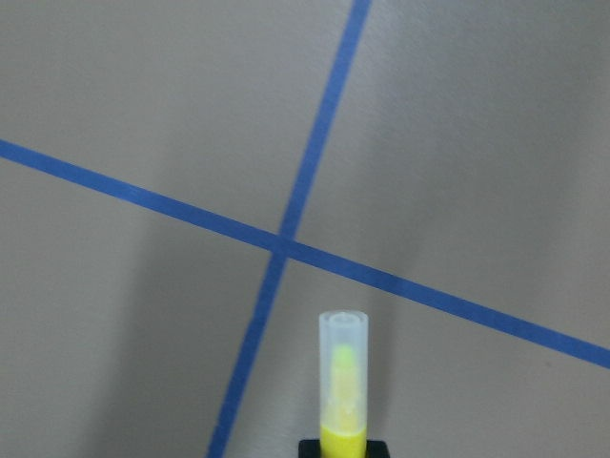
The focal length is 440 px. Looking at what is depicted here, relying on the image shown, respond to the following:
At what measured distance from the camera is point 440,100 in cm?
25.0

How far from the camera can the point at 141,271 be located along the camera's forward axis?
262 mm

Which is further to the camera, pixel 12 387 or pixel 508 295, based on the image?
pixel 12 387

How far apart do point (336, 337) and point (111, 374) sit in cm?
16.9

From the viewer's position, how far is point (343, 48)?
0.832 ft

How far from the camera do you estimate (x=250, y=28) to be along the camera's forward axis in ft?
0.843

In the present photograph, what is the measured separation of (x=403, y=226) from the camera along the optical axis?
0.824 ft

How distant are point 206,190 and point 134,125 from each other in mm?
58

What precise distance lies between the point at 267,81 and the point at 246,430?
20.4 centimetres

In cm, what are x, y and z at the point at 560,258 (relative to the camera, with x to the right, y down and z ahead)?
(14.3, 1.7, 24.6)

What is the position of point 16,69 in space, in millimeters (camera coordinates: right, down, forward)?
(-175, -96, 266)

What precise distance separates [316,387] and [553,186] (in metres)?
0.176

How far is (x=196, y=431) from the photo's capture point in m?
0.260

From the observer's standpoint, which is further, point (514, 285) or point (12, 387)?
point (12, 387)

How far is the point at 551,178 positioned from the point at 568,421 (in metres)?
0.136

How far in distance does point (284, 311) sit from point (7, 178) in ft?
0.613

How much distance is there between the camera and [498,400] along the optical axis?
0.248 metres

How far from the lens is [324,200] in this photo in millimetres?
254

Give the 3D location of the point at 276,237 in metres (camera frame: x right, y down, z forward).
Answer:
(-0.016, 0.006, 0.256)

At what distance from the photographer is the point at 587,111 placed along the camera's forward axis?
9.64 inches
